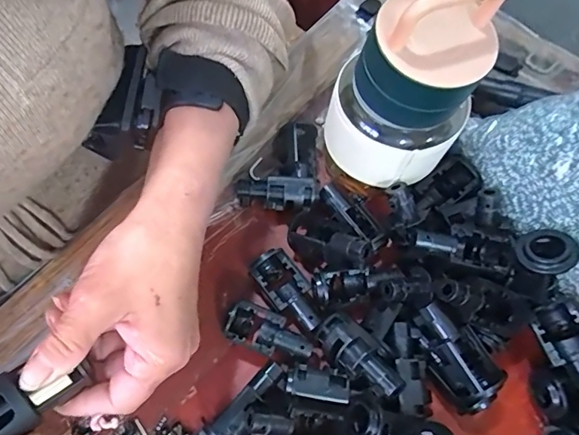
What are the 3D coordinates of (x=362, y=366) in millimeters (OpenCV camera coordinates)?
(39, 81, 238)

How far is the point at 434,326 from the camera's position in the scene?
24.6 centimetres

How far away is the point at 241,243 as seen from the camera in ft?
0.97

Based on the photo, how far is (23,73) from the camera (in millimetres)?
164

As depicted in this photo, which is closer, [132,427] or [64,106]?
[64,106]

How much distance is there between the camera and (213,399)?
25.4 cm

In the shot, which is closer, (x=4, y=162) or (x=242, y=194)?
(x=4, y=162)

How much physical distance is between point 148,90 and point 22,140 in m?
0.10

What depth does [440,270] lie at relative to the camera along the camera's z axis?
0.871 ft

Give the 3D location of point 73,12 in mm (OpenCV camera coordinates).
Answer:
(-89, -83, 181)

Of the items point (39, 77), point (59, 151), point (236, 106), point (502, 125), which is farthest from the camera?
point (502, 125)

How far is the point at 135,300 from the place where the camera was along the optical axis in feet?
0.63

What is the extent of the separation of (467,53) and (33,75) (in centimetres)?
19.4

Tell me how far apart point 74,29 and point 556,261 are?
0.24 meters

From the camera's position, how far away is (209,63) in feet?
0.78

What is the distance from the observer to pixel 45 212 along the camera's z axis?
243mm

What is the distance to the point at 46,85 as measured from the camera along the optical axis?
0.17m

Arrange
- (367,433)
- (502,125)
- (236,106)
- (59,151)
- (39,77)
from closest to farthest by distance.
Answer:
(39,77) < (59,151) < (367,433) < (236,106) < (502,125)

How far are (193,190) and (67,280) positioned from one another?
114mm

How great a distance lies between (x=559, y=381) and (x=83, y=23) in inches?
11.59

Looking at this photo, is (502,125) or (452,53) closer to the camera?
(452,53)

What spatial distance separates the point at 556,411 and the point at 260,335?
166 millimetres

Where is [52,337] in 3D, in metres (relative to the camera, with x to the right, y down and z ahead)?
(-0.108, 0.055, 0.188)
